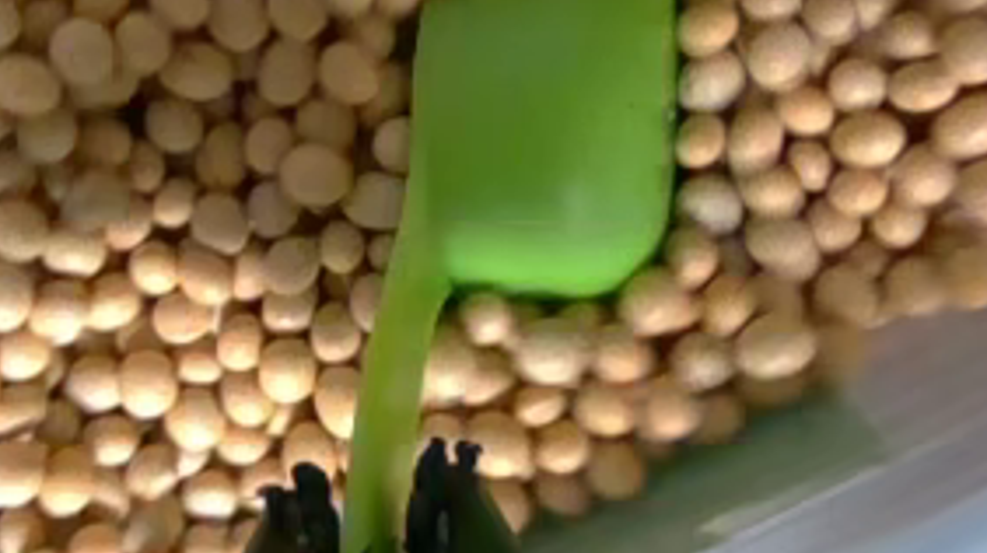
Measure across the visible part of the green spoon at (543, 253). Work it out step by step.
Actual size ≈ 2.5 cm
Edges: (396, 229), (634, 269)
Size in pixels = √((634 − 396)² + (269 − 229)²) = 241 px
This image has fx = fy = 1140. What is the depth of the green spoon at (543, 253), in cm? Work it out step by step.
Depth = focal length × actual size ÷ size in pixels = 1140 × 2.5 ÷ 241 = 11.8 cm
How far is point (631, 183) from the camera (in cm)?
11.4
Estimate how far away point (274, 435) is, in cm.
12.6
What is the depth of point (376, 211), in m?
0.119
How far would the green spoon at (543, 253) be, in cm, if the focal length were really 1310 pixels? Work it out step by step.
Depth = focal length × actual size ÷ size in pixels = 1310 × 2.5 ÷ 241 = 13.6 cm
